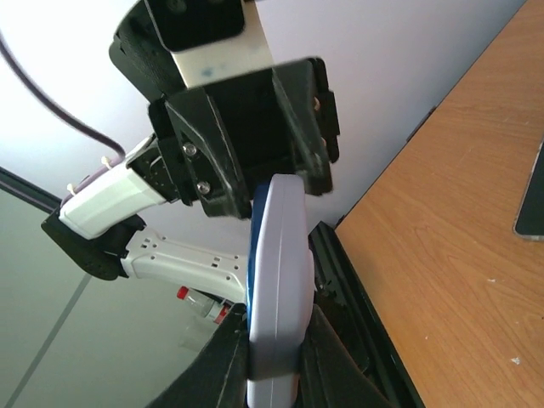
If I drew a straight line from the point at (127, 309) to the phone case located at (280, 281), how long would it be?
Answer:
My estimate is 94.3 centimetres.
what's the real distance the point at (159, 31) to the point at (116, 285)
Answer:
83.8 centimetres or so.
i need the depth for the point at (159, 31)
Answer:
It's roughly 15.9 centimetres from the lens.
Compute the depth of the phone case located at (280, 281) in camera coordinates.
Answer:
I'd estimate 7.1 centimetres.
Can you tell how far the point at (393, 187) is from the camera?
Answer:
Roughly 59.8 centimetres.
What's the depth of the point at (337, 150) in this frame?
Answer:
Roughly 20.9 centimetres from the viewpoint.
